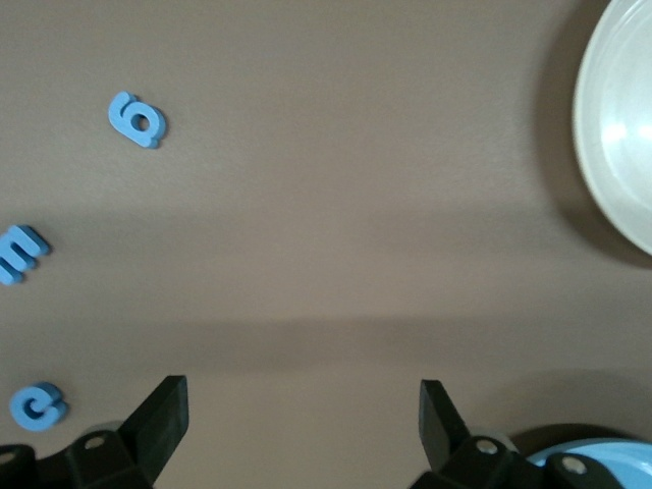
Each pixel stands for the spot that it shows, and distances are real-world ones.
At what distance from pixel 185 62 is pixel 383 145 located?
13.3 cm

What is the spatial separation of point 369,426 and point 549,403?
0.126m

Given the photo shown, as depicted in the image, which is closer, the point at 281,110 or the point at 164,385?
the point at 164,385

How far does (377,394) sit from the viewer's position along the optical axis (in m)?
0.273

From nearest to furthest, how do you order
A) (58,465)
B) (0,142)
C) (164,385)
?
(58,465) < (164,385) < (0,142)

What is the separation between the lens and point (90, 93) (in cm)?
24.8

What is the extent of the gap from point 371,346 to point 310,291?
0.056 m

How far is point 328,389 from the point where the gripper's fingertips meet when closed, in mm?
115

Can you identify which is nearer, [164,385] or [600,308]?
[164,385]

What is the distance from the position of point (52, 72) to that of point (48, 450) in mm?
261

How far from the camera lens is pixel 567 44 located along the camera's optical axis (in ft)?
0.782

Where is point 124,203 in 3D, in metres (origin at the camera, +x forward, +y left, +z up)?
(0.257, 0.134, 0.030)

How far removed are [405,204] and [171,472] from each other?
9.97 inches

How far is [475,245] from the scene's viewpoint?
257 millimetres

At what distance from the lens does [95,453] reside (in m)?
0.099

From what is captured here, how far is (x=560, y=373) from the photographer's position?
0.880 feet

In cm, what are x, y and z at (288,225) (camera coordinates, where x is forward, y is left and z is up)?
(25.7, 2.6, 1.5)

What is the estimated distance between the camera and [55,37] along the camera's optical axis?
24.3 cm

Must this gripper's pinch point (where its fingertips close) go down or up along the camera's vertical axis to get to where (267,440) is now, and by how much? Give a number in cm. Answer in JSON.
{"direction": "down", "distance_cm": 7.4}

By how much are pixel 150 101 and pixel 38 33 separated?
7.9 centimetres

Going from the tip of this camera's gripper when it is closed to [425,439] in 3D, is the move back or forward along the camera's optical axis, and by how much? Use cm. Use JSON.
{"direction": "back", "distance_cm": 2.4}

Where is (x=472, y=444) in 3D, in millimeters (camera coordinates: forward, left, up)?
(106, -39, -53)

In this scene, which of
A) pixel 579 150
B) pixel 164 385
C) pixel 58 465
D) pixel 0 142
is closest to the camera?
pixel 58 465

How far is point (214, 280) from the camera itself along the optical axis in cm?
26.3

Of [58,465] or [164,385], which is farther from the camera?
[164,385]

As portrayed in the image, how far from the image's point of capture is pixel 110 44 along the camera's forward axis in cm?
24.3

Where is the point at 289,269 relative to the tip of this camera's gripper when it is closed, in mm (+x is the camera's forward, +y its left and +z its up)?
(97, 16, 49)
